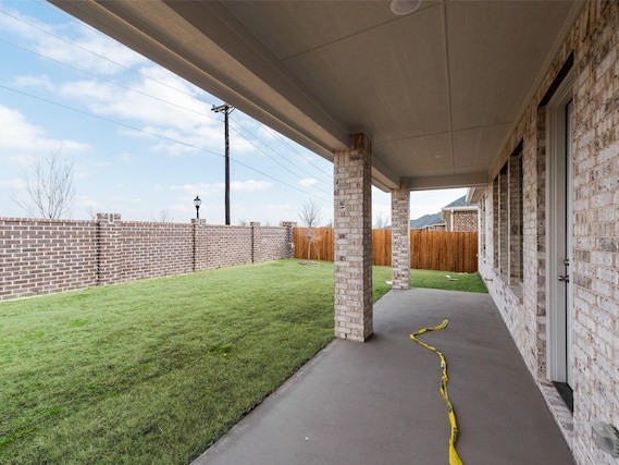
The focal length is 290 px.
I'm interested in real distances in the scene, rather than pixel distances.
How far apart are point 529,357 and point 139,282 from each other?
8713mm

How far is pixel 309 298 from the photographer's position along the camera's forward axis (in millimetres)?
6207

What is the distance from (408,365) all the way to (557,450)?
138 cm

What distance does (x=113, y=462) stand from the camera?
178 centimetres

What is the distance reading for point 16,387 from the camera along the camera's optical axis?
2.63m

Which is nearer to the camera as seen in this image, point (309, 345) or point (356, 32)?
point (356, 32)

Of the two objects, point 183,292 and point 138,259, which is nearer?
point 183,292

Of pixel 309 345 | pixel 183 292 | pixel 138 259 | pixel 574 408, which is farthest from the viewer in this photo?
pixel 138 259

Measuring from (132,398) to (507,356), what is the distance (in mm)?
3898

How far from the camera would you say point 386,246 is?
13.2 meters

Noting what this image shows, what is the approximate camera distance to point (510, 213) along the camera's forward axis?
14.3ft

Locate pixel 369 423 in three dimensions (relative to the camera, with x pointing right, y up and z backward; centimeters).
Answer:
(45, -144, -221)

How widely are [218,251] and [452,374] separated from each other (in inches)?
392

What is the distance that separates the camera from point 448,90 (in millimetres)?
2868

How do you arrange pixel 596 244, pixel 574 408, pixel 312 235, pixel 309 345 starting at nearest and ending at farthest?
pixel 596 244 < pixel 574 408 < pixel 309 345 < pixel 312 235

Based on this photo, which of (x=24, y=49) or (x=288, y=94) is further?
(x=24, y=49)

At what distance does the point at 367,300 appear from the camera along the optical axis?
3925 mm

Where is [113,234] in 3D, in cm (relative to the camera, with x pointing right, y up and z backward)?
(-536, -6, -793)

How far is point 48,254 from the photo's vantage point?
21.6 feet

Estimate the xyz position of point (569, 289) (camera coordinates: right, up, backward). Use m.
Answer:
(2.13, -0.47, -2.44)

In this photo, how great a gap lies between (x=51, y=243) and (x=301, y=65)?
7.43 metres

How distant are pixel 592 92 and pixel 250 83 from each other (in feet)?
6.94

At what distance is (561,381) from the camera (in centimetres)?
258
